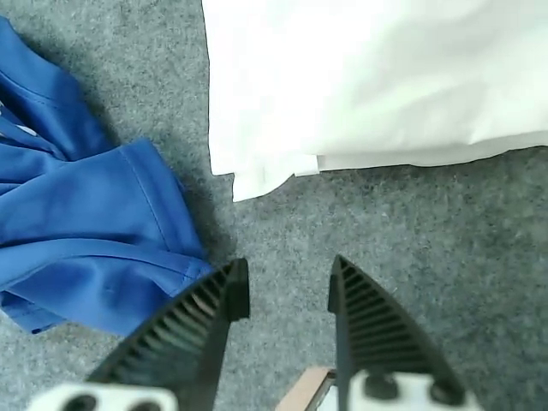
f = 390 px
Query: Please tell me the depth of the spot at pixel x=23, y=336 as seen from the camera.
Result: 26.1 centimetres from the camera.
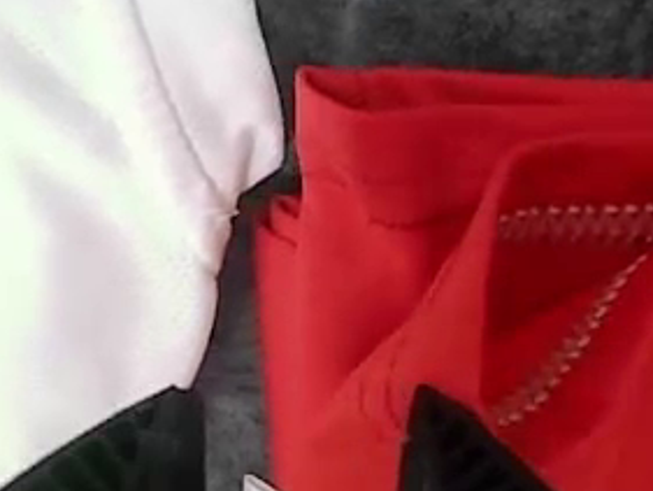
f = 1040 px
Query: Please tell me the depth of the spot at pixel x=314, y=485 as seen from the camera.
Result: 15.2 centimetres from the camera.
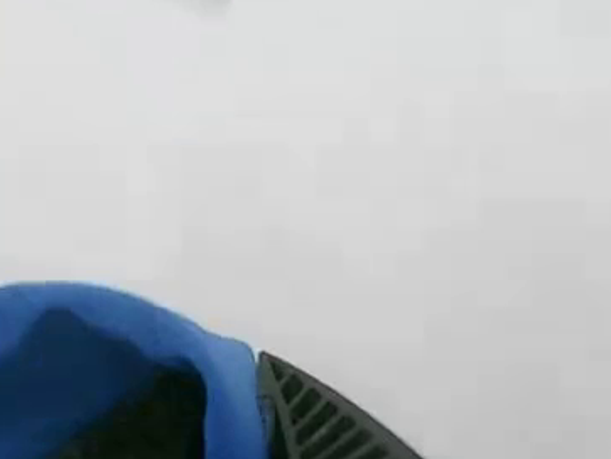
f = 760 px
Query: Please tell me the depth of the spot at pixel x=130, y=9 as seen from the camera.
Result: 49.7 centimetres from the camera.
